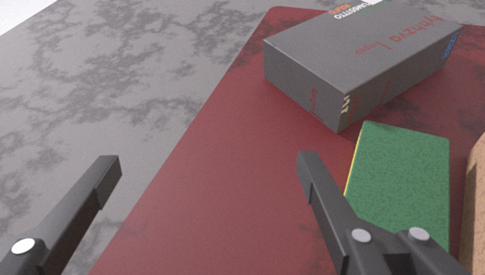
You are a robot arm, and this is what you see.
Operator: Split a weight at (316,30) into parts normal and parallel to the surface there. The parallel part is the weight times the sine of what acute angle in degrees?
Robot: 0
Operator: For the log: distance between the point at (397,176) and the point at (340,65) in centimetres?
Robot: 10
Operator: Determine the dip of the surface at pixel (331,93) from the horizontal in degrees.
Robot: 90
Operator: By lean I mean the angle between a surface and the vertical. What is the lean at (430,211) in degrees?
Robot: 90
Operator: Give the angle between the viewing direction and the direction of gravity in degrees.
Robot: 43
